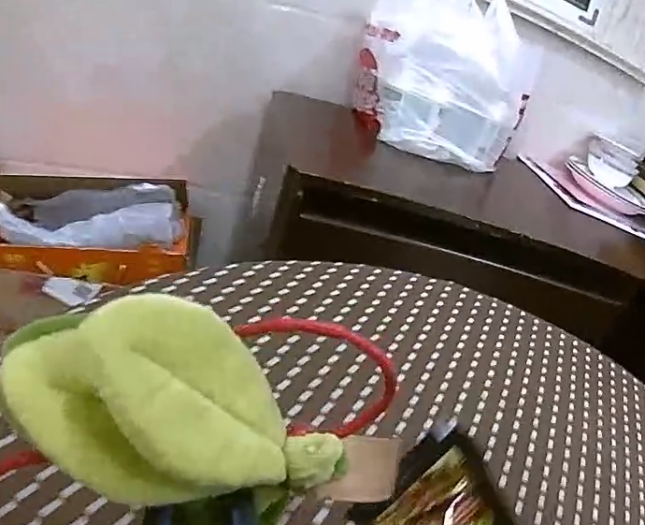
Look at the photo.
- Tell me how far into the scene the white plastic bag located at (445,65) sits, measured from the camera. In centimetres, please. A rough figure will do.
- 83 cm.
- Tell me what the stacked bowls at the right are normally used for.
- Holding or serving food
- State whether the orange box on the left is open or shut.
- The orange box is open.
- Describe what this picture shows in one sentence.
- A green plush object with a red cord is in front of a brown table patterned with white marks, with a dark wooden sideboard holding a plastic bag and dishes behind it.
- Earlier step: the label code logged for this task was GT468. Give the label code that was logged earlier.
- GT468
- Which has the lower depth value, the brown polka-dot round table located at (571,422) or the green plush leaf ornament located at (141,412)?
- The green plush leaf ornament.
